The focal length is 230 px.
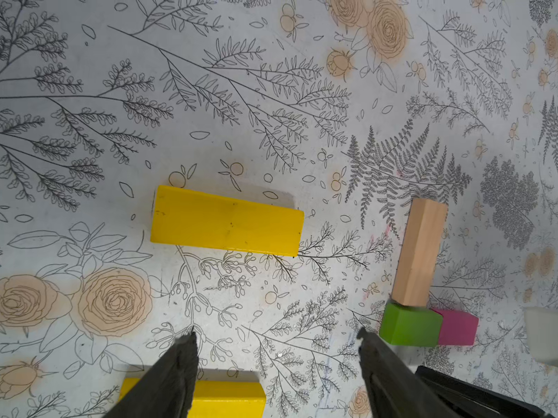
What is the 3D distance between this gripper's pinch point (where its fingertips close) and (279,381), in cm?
11.0

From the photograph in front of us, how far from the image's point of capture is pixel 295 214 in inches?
6.08

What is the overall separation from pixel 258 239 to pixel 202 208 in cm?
3.8

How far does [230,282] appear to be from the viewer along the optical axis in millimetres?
157

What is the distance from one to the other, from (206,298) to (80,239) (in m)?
0.076

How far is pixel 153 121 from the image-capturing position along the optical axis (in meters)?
0.131

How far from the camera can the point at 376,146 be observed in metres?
0.194

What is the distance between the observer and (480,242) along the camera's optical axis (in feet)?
0.852

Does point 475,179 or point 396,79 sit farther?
point 475,179

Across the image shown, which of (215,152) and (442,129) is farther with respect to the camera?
(442,129)

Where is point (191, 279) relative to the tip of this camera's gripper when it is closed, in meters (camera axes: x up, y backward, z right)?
(0.009, -0.052, -0.053)

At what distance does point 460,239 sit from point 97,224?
1.016ft

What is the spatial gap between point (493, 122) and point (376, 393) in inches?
11.38

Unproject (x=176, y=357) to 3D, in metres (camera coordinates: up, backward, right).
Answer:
(-0.047, -0.079, -0.035)

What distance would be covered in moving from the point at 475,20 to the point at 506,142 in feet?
0.401

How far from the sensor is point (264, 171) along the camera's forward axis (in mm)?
159

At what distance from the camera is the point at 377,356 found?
0.080m

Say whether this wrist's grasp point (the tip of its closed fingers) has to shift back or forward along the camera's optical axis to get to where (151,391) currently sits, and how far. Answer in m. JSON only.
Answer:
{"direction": "back", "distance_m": 0.030}

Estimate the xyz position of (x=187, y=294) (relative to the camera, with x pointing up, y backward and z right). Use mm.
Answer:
(-51, -147, -58)

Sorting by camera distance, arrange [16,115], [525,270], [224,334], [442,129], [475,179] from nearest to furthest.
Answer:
[16,115]
[224,334]
[442,129]
[475,179]
[525,270]

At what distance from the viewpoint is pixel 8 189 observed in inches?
4.33

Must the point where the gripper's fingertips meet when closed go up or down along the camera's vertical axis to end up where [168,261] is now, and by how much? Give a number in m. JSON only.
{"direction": "up", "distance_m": 0.021}

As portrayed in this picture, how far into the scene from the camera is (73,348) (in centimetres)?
12.6

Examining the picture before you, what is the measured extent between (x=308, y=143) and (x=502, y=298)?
1.012 ft

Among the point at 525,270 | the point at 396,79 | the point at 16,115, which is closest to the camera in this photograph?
the point at 16,115

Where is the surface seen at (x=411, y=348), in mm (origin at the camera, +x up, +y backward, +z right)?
(-127, -232, 128)

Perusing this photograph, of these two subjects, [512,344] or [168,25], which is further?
[512,344]
